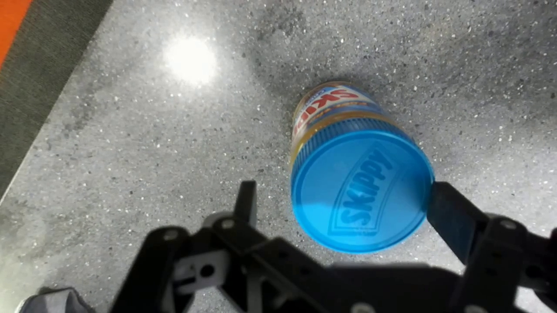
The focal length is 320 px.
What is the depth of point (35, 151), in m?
0.30
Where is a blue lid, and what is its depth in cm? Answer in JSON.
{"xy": [362, 171], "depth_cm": 15.3}
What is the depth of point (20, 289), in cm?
37.6
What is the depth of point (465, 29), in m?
0.25
